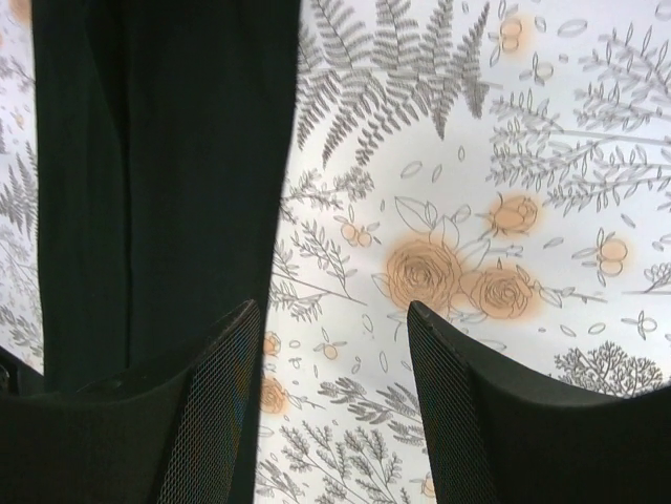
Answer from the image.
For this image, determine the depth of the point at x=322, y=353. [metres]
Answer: That's 0.260 m.
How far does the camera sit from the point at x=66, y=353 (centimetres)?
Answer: 37.7 cm from the camera.
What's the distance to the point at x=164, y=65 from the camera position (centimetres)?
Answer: The depth is 26.2 cm.
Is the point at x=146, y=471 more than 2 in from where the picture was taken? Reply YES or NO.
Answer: YES.
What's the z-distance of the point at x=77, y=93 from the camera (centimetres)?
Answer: Somewhere near 30.4 cm.
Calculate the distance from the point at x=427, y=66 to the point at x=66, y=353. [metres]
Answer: About 0.388 m, straight-line.
